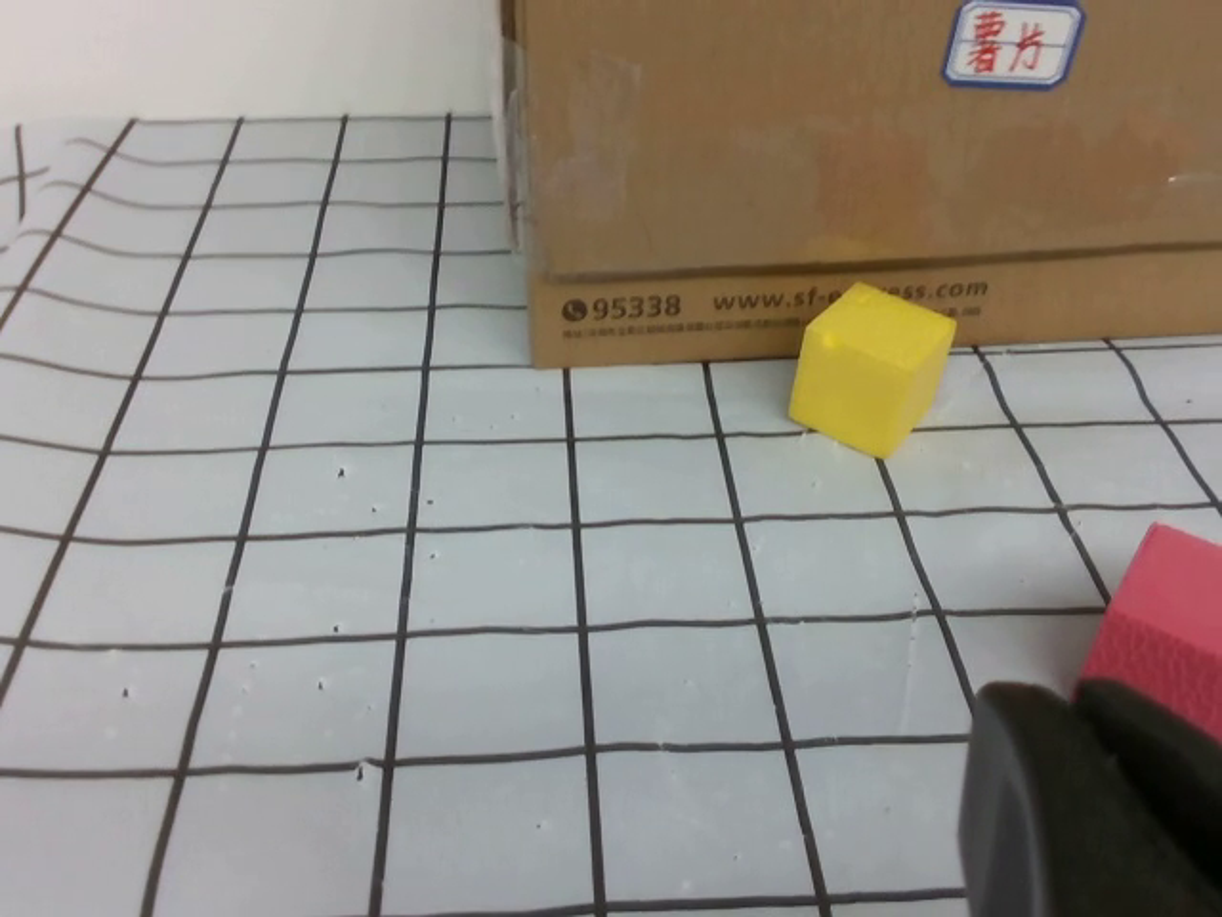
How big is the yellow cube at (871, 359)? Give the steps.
True span ≈ 5.0 cm
Edges: (839, 441), (897, 296)
Span in the image = √((897 − 839)² + (441 − 296)²) = 156 px
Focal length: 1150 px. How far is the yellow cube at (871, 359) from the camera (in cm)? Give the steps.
Distance = focal length × true span / span in the image = 1150 × 5.0 / 156 = 36.9 cm
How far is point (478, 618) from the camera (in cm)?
31.7
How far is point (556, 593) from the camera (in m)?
0.324
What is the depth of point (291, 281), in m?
0.447
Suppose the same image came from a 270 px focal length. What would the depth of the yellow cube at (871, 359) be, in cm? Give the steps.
Distance = focal length × true span / span in the image = 270 × 5.0 / 156 = 8.7 cm
